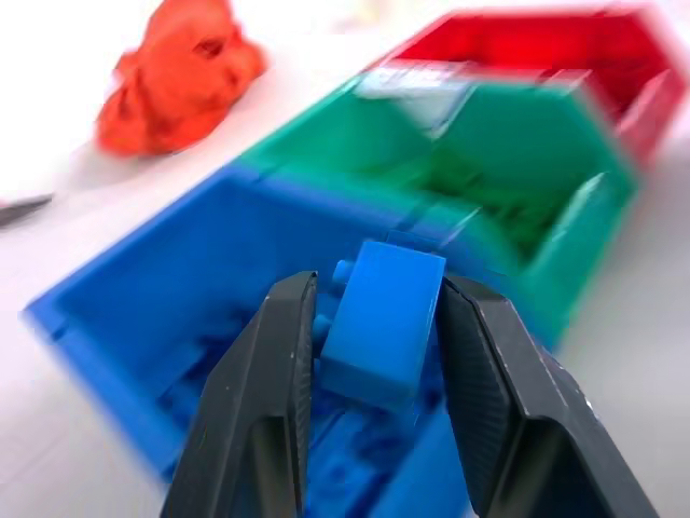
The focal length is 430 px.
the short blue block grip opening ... 2 cm
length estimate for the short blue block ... 3 cm
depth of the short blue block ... 8 cm
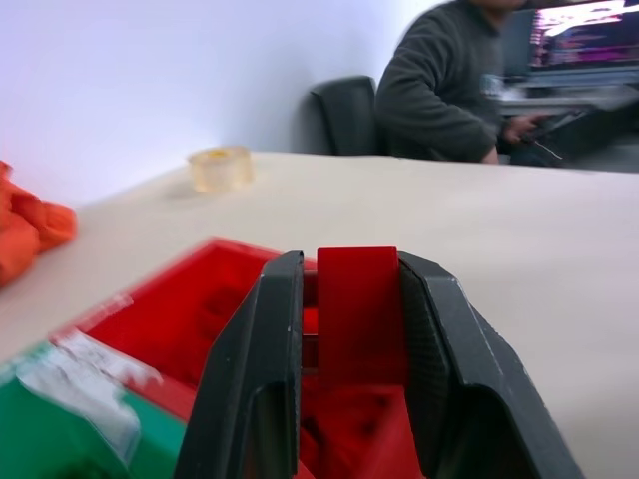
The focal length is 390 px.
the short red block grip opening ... 2 cm
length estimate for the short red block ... 3 cm
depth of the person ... 94 cm
